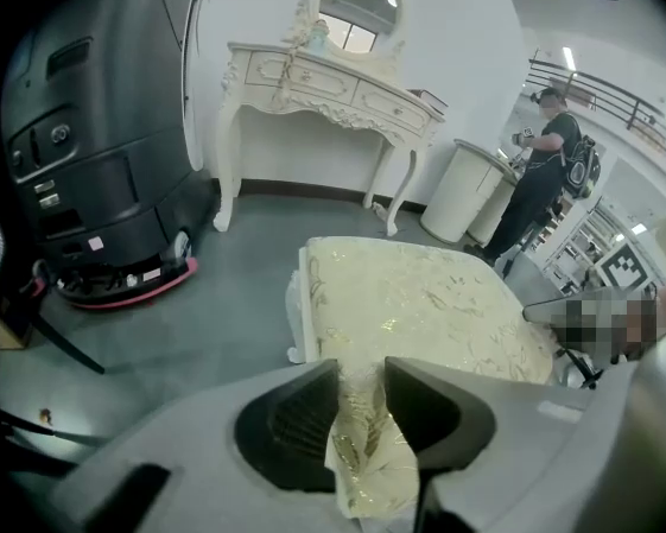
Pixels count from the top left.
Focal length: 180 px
<question>What's the distance from my viewpoint to pixel 281,235 (centimeters)? Just the number.</question>
<answer>87.3</answer>
<question>camera to pixel 488,303 distance pls
In centimeters, please. Just the number.</question>
<answer>18.7</answer>
<question>What is the Euclidean distance between the white round cabinet at 464,192 and pixel 476,208 (centimeters)? Just the number.</question>
<answer>16.8</answer>
<question>Say the depth of the white round cabinet at 464,192. In centimeters, please. Just the number.</question>
<answer>105.8</answer>
<question>I need to know which is nearer the camera, pixel 216,145 or pixel 476,208.</question>
<answer>pixel 216,145</answer>
<question>Find the distance between pixel 247,182 and the camera. In centimeters, please. Just the number.</question>
<answer>107.7</answer>
<question>What's farther from the viewpoint: pixel 439,252 or pixel 257,338?</question>
<answer>pixel 257,338</answer>
